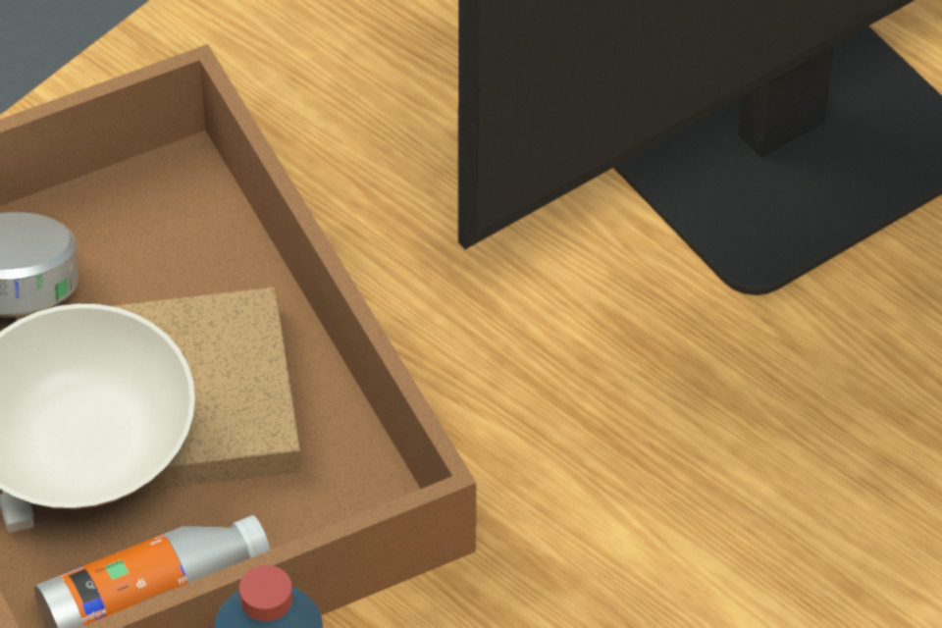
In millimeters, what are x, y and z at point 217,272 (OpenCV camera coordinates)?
(-168, -28, 2427)

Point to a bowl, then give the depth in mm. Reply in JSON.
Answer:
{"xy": [88, 405], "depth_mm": 2318}

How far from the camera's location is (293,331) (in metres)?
2.397

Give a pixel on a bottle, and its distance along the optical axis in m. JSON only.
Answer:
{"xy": [145, 571], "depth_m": 2.223}

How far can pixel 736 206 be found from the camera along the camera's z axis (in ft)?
8.054

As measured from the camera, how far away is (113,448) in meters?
2.300

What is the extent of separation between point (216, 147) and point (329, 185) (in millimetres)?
83

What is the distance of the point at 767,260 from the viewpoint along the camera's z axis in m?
2.427

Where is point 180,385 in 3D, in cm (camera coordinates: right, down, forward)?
(-18.2, 4.4, 229.3)

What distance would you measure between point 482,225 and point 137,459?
0.260 metres

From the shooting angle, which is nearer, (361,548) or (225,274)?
(361,548)

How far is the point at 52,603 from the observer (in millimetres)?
2208

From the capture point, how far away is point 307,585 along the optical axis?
223.3 centimetres

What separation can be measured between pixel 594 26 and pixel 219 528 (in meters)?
0.383

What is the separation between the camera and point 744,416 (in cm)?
236.1

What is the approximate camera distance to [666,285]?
242.6 centimetres

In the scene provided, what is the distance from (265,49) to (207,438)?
1.164 ft

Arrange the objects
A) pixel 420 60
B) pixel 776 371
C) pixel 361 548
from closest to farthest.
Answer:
pixel 361 548
pixel 776 371
pixel 420 60
